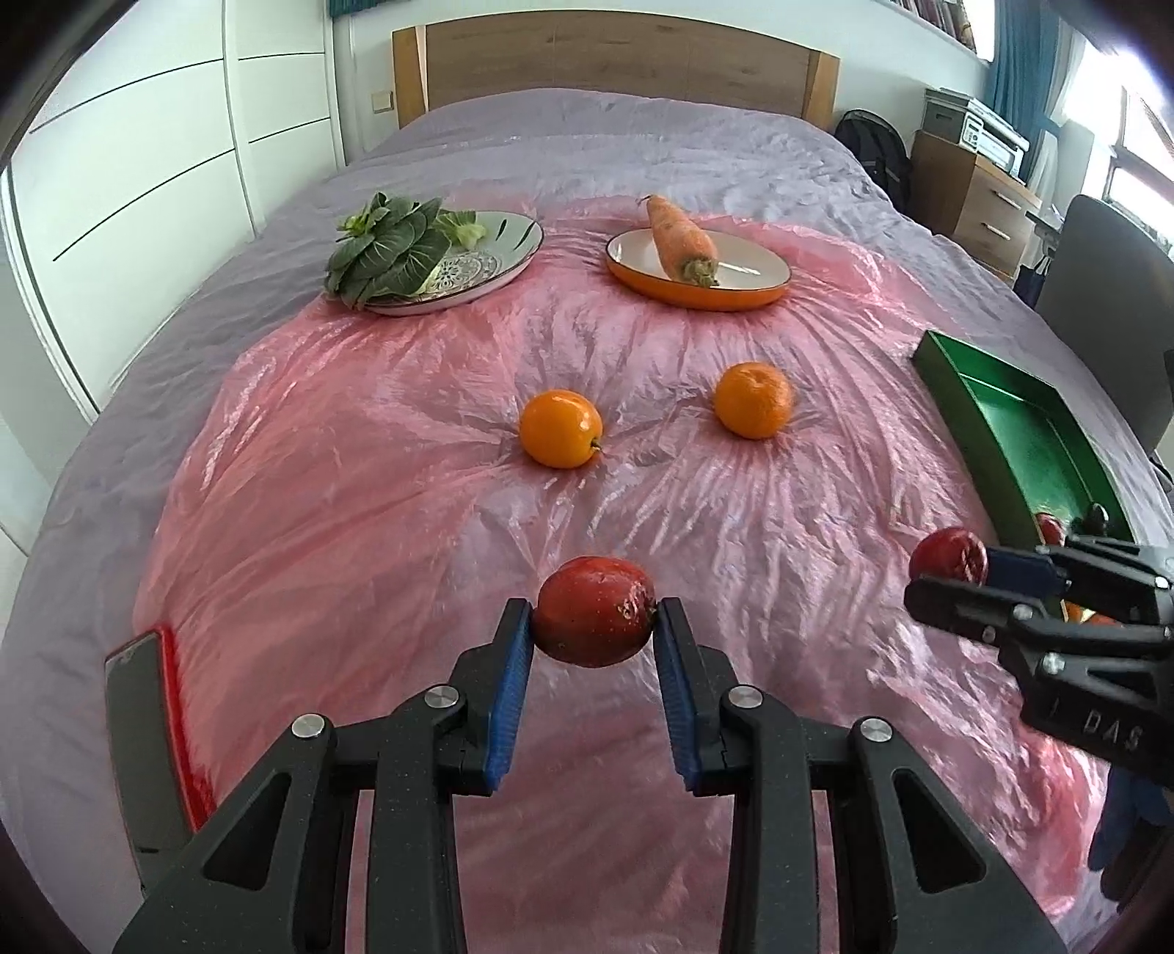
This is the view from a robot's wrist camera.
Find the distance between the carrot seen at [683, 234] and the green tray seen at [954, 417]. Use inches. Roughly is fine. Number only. 10
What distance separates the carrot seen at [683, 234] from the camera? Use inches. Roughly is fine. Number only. 13
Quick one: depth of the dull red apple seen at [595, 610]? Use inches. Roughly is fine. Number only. 4
